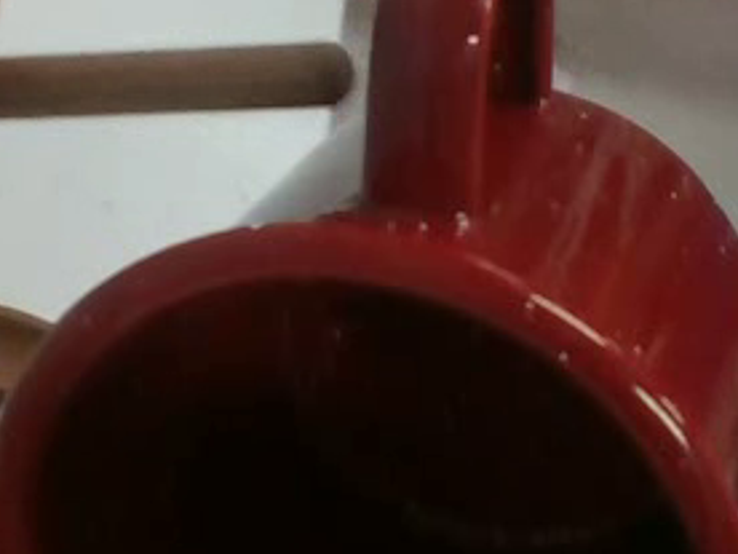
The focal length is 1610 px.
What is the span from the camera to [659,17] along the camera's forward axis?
1.400m

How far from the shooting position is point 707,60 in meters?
1.393

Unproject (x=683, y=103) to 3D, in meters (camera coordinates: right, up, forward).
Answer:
(0.268, 0.149, 1.369)

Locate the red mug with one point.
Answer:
(413,501)

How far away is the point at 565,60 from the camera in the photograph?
1.361m

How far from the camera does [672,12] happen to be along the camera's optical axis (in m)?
1.406

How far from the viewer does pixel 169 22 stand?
0.591 meters

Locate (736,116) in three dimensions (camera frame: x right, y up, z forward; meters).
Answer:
(0.316, 0.138, 1.375)

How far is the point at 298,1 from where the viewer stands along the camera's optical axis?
60.9cm

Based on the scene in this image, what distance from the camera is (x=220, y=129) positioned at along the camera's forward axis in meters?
0.585

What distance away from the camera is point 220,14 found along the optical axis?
0.598 m
